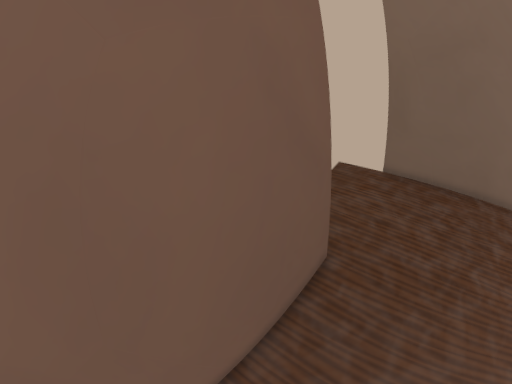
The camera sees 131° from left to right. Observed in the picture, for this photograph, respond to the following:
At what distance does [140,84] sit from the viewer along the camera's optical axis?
0.122 meters

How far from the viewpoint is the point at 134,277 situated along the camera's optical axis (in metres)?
0.153

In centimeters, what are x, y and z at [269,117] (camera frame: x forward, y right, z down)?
(22.9, 1.4, -7.9)

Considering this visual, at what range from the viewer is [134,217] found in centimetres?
14.4

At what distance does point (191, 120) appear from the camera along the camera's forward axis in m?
0.161

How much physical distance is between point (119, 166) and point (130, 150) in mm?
13

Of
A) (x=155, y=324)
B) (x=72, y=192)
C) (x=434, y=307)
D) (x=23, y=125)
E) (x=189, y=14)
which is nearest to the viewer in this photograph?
(x=23, y=125)

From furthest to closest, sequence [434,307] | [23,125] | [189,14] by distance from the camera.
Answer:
[434,307]
[189,14]
[23,125]

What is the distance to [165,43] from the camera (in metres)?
0.124

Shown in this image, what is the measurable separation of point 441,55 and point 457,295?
2.247 ft

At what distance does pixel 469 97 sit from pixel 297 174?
696mm

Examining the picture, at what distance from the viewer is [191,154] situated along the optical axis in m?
0.169

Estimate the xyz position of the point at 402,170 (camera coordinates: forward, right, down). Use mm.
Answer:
(744, 570, -84)

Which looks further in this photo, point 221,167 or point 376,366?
point 376,366

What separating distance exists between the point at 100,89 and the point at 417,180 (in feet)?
3.100

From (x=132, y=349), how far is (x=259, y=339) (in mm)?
279

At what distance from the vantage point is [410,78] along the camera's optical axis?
1.826 feet

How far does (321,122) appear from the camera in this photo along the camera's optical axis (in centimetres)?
32.3

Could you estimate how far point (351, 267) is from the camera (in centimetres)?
48.2

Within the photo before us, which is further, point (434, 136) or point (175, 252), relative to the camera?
point (434, 136)

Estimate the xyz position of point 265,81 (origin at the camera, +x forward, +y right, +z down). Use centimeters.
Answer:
(20.9, 1.0, -11.2)

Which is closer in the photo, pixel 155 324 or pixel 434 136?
pixel 155 324

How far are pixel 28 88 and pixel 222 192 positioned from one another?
0.579 feet
